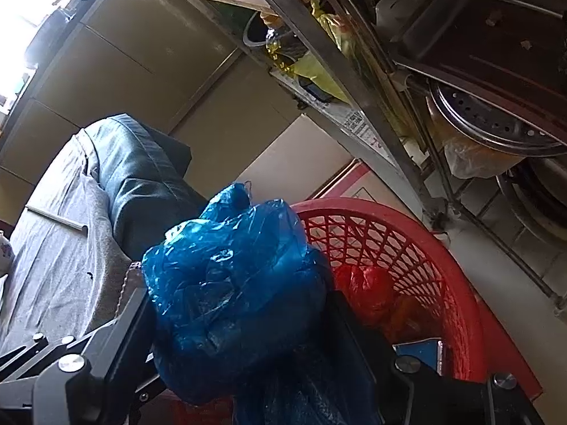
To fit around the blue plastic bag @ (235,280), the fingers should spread 6.0 centimeters.
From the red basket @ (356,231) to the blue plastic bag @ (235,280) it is 17.3 centimeters.
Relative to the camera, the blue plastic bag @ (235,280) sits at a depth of 10.2 centimeters.
